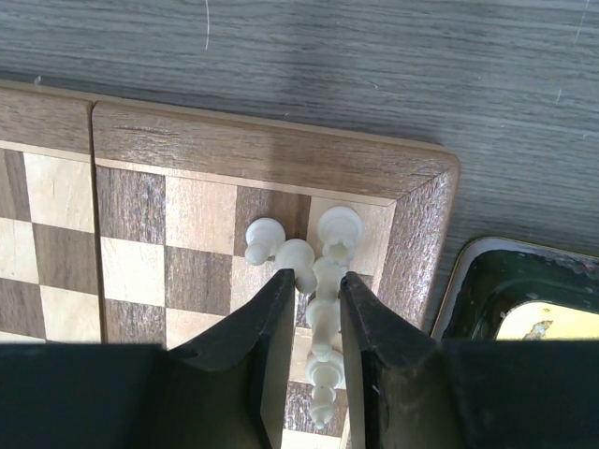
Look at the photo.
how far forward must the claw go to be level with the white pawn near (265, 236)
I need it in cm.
Approx. 1.9 cm.
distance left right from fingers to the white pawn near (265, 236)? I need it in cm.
It's 2.0 cm left.
